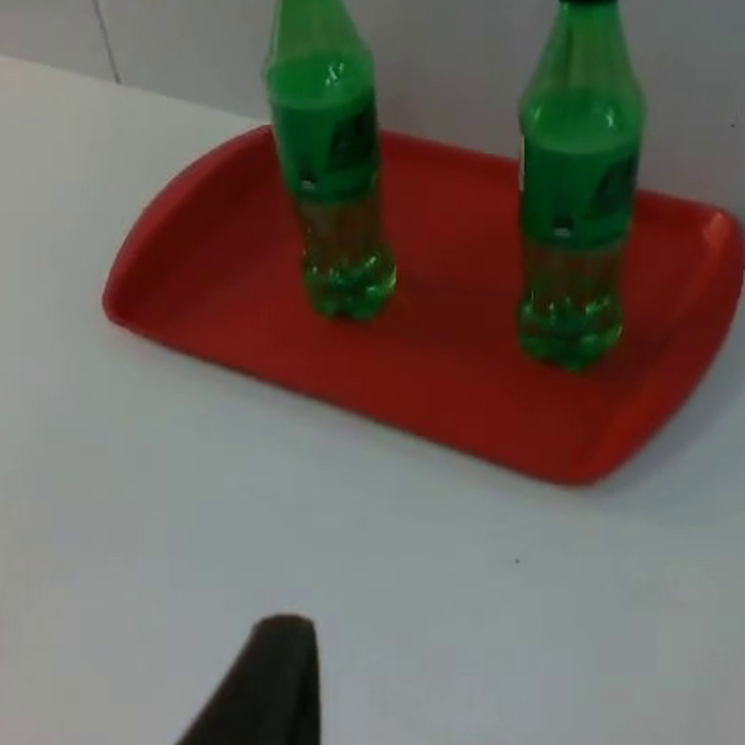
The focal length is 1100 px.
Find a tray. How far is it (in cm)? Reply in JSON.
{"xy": [207, 273], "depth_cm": 74.2}
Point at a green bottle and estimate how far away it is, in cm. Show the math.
Location: (583, 103)
Edge pixels: (523, 156), (638, 157)
Size in pixels = √((638 − 523)² + (157 − 156)²) = 115 px
Real size ≈ 5.7 cm
Distance from the camera = focal length × real size ÷ size in pixels = 1100 × 5.7 ÷ 115 = 54.5 cm
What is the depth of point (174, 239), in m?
0.749
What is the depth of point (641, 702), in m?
0.499
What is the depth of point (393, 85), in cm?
78.4
